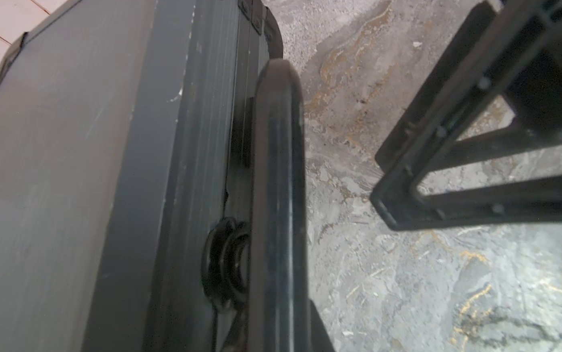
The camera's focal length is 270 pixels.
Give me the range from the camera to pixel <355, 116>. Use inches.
8.8 inches
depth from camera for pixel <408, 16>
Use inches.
9.3 inches
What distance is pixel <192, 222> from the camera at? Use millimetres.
84 millimetres
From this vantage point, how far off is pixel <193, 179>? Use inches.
3.5 inches
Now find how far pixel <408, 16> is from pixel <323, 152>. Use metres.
0.140 metres
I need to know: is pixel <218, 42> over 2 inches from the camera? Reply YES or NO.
YES
